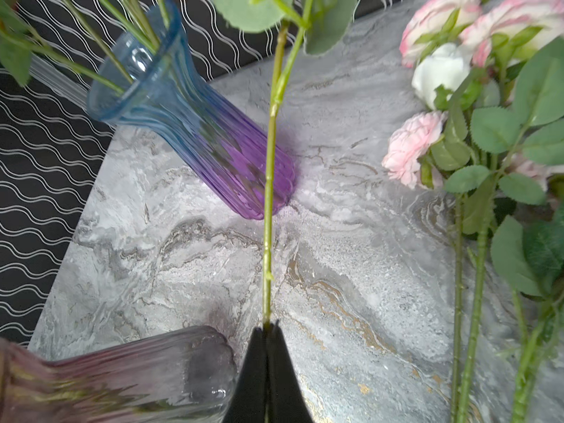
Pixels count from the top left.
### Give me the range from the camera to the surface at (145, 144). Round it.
About 23 inches from the camera.

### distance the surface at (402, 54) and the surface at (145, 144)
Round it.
About 23 inches.

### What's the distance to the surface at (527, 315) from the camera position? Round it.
Somewhere near 8 inches.

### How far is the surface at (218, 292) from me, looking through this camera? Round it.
Estimated at 13 inches.

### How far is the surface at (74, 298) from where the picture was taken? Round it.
Close to 19 inches.

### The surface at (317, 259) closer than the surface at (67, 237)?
yes

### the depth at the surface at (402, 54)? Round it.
Its depth is about 11 inches.

